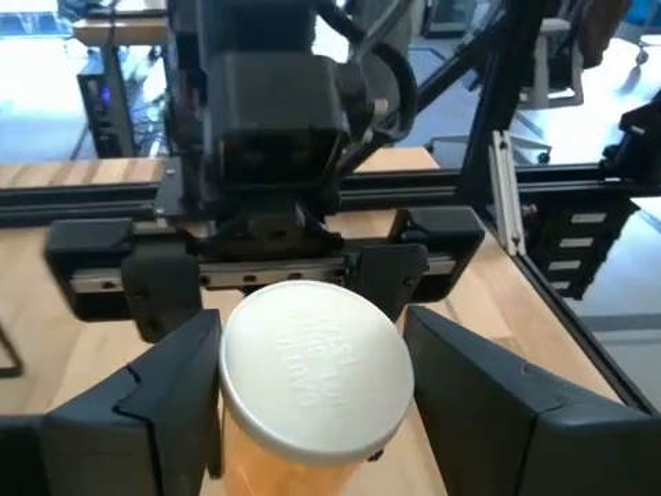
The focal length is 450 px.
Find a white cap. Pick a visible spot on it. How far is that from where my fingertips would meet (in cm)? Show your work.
Where the fingertips would meet: pixel (310, 330), depth ≈ 11.0 cm
White cap: pixel (309, 365), depth ≈ 9.7 cm
Forward = object depth − fingertip depth = 9.7 − 11.0 = -1.3 cm
Right of the fingertips ≈ -0.1 cm
Down from the fingertips ≈ 0.5 cm
Straight-line distance = √(forward² + right² + down²) = √((-1.3)² + (-0.1)² + 0.5²) = 1.4 cm
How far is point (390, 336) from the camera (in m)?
0.103
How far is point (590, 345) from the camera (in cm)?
41.2
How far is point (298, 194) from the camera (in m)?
0.184
